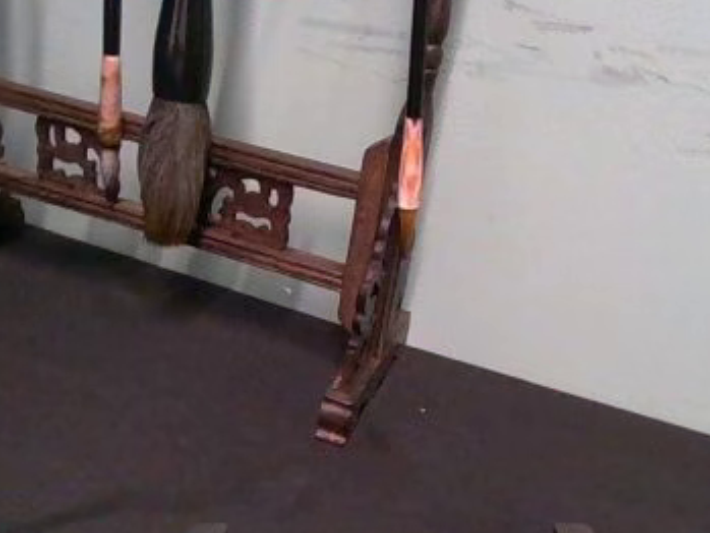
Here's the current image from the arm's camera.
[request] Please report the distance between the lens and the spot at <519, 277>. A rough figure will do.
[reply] I'd say 0.40 m.
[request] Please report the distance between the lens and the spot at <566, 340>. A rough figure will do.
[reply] I'd say 0.40 m.
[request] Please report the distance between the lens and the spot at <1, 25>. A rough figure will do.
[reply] I'd say 0.47 m.
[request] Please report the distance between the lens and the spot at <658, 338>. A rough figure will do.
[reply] I'd say 0.38 m.
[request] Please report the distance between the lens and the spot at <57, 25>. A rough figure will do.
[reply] I'd say 0.45 m.
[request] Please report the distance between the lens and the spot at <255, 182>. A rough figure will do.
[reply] I'd say 0.38 m.
